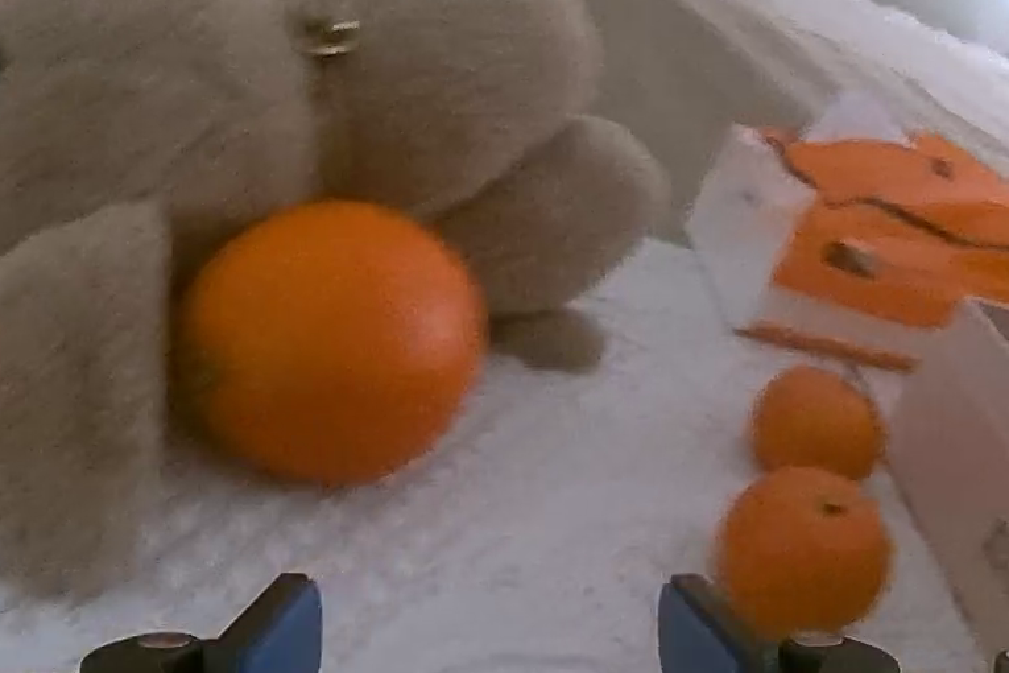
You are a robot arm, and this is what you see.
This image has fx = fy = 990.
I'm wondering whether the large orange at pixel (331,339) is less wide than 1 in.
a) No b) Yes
a

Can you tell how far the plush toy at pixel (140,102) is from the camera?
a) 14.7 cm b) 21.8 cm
b

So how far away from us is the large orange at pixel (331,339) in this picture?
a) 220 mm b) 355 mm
a

